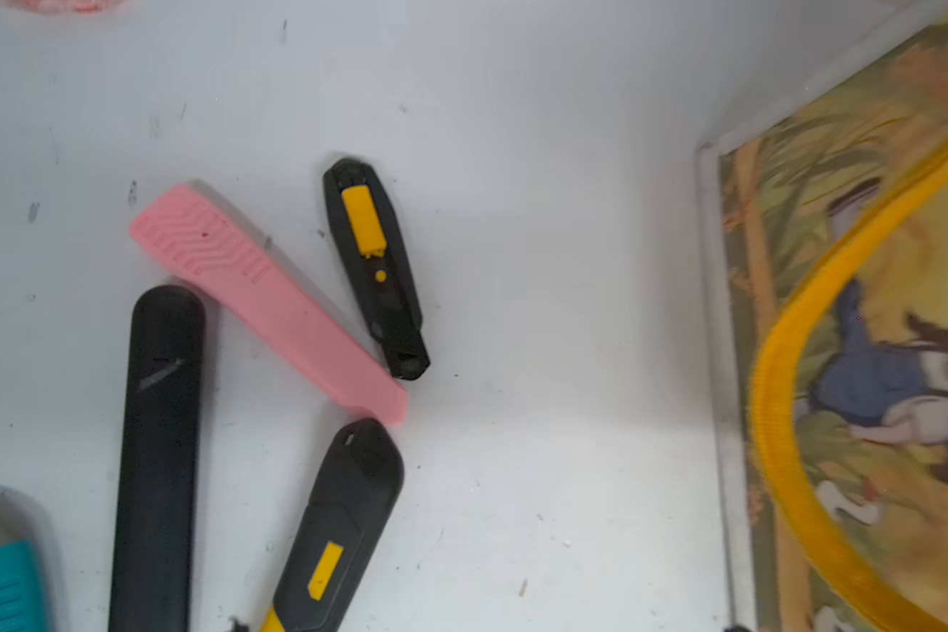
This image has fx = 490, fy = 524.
The pink cutter width?
=> 1.1 inches
How long is the pink cutter?
1) 5.6 inches 2) 3.3 inches 3) 16.3 inches 4) 9.6 inches
=> 1) 5.6 inches
